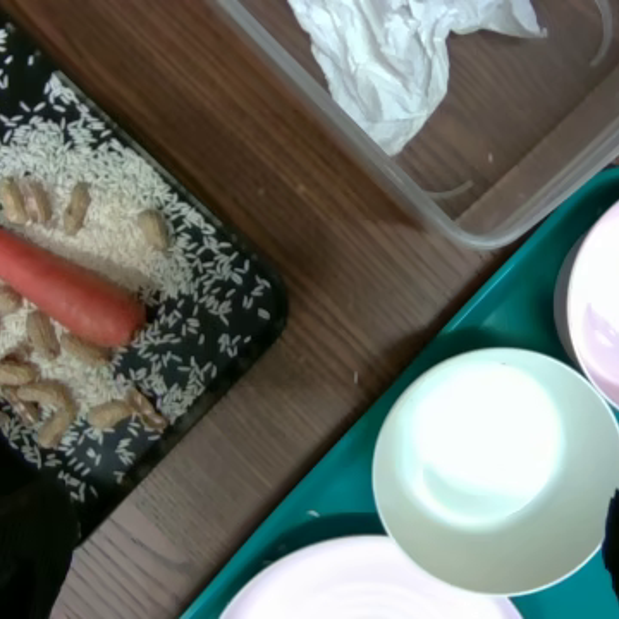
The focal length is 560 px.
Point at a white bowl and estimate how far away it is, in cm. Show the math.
Location: (499, 471)
Edges: (451, 584), (544, 356)
Size in the image = sqrt((544 - 451)^2 + (584 - 356)^2) = 246 px
Actual size ≈ 11.8 cm
Distance = focal length * actual size / size in the image = 560 * 11.8 / 246 = 26.9 cm
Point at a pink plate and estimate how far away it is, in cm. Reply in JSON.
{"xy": [349, 578], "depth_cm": 30.6}
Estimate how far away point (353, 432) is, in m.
0.301
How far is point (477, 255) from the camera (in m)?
0.302
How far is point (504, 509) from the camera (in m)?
0.298
